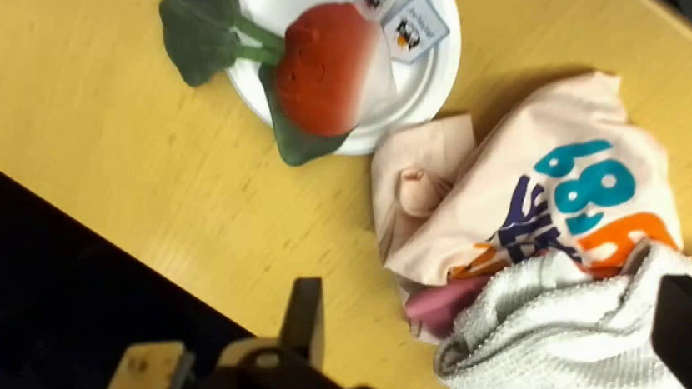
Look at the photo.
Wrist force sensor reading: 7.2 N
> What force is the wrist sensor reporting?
7.2 N
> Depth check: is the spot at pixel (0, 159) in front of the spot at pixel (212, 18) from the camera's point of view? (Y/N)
N
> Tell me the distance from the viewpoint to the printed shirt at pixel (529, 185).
0.420 metres
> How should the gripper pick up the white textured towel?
Pinch a raised fold of the towel and lift slowly so it doesn't drag other items along.
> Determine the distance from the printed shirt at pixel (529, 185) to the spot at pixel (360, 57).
0.144 metres
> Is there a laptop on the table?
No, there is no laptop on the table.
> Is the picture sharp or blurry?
Somewhat blurry
